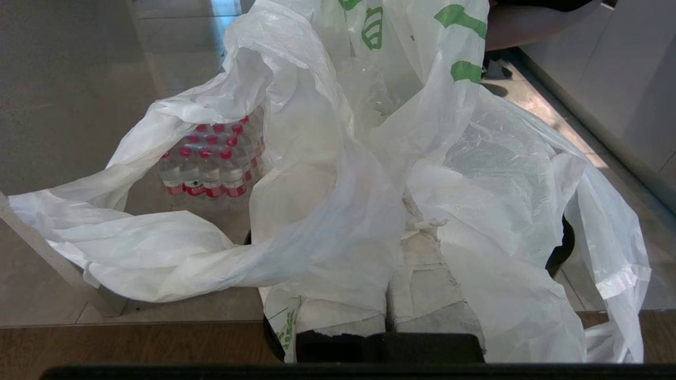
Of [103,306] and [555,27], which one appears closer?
[103,306]

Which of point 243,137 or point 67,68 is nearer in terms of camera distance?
point 67,68

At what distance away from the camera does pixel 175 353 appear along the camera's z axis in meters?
0.757

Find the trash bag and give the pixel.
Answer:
(475, 174)

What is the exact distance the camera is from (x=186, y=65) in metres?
1.802

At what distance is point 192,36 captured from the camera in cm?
199.4

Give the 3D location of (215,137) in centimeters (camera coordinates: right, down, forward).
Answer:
(-37.0, -16.1, 102.2)

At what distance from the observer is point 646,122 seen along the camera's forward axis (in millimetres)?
1131

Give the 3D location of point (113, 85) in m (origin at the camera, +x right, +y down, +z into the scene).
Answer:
(-0.545, -0.254, 0.818)

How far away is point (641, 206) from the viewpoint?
3.635 feet

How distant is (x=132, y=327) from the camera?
0.799 metres

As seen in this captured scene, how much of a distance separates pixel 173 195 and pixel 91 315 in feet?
1.254

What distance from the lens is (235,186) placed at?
39.78 inches

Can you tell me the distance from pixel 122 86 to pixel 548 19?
117.5 centimetres

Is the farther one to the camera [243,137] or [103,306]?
[243,137]

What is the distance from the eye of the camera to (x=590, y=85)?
1.346 meters

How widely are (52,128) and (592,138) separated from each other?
1.727m

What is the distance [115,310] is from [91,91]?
1.665 feet
